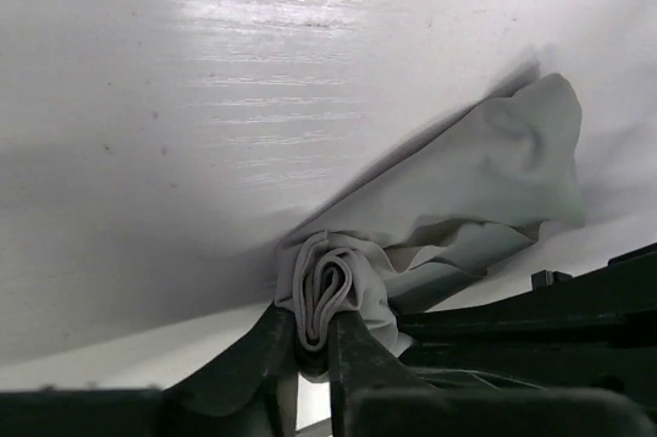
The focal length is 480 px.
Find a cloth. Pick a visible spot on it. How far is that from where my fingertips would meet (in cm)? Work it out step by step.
Where the fingertips would meet: at (315, 300), depth ≈ 14.9 cm
Cloth: at (413, 236), depth ≈ 15.4 cm
Forward = object depth − fingertip depth = 15.4 − 14.9 = 0.5 cm
Right of the fingertips ≈ 3.1 cm
Down from the fingertips ≈ -2.0 cm
Total distance = √(forward² + right² + down²) = √(0.5² + 3.1² + (-2.0)²) = 3.7 cm
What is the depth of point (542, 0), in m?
0.113
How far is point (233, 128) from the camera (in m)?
0.097
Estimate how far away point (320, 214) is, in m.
0.130
